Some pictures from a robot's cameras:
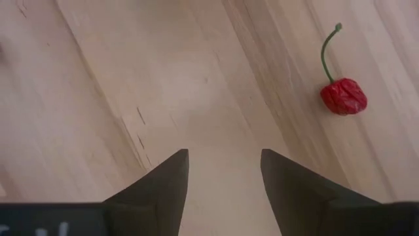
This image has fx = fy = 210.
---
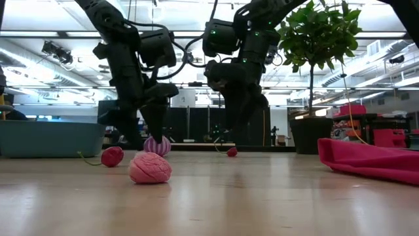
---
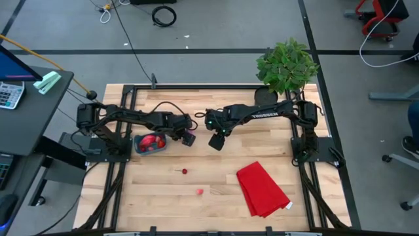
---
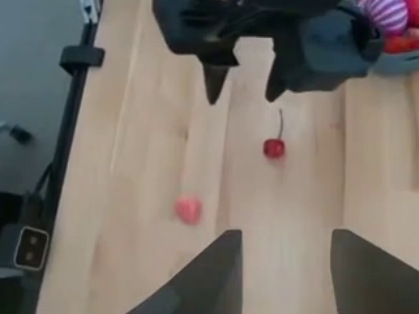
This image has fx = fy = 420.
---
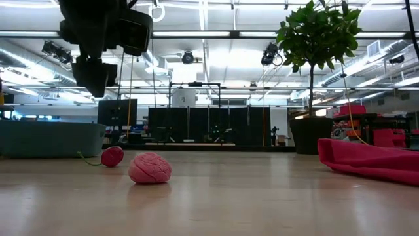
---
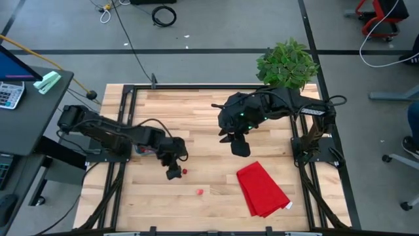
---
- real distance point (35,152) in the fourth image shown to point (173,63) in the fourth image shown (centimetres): 122.4
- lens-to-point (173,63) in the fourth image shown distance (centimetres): 55.7
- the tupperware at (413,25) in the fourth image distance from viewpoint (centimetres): 46.3
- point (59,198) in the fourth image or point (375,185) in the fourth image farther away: point (59,198) in the fourth image
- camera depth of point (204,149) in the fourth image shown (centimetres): 50.4
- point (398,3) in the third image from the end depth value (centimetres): 44.8
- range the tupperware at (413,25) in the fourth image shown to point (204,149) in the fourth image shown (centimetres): 28.0
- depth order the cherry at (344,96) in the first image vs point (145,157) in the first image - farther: point (145,157) in the first image
